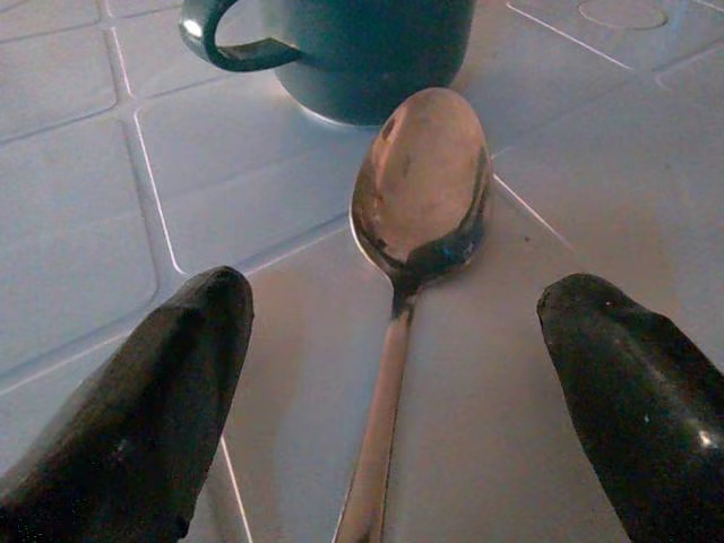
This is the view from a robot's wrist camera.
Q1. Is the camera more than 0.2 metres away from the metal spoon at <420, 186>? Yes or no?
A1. no

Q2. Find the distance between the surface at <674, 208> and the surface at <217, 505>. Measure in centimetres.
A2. I get 14.9 centimetres.

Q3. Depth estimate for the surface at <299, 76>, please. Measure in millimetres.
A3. I'd say 151 millimetres.

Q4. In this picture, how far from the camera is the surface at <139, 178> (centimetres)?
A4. Depth: 15.2 centimetres.

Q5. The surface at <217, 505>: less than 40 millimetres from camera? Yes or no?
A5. no

